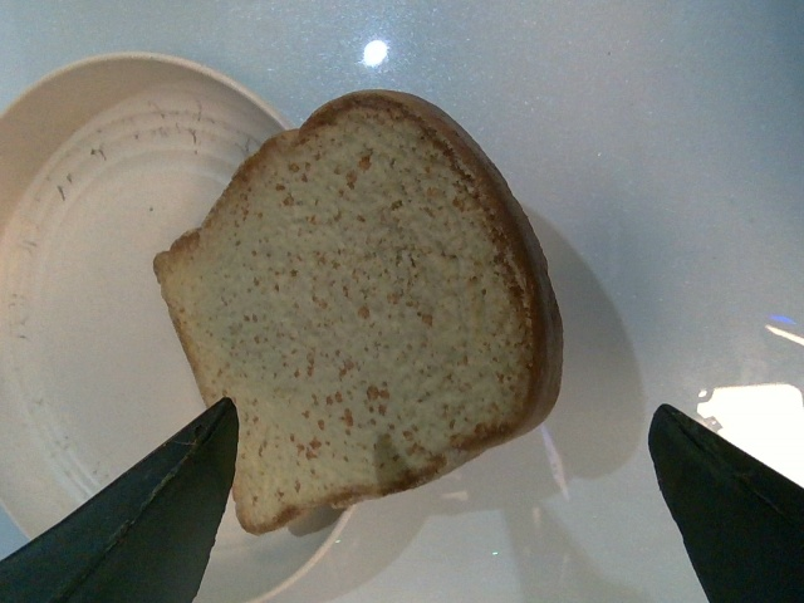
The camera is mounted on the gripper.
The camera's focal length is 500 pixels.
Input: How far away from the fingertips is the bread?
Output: Around 4.9 cm, I'd say.
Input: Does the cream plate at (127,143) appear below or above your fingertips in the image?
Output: The cream plate at (127,143) appears above the fingertips in the image.
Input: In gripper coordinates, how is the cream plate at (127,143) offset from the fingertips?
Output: Roughly 12.8 cm to the left, 2.3 cm up and 14.7 cm forward.
